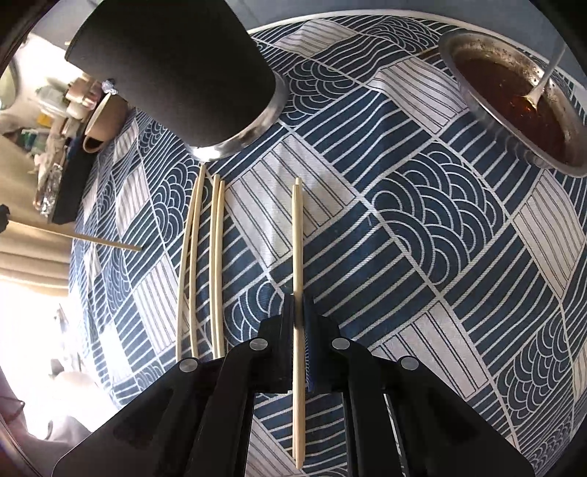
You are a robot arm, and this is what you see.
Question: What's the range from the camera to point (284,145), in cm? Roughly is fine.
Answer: 15 cm

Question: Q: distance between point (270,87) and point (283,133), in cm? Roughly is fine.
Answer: 4 cm

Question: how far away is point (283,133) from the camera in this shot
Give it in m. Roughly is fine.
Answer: 0.16 m

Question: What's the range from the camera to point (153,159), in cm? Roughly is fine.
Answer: 22 cm

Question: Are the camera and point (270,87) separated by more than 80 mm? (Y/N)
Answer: Y

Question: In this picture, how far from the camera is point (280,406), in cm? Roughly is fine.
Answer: 12 cm

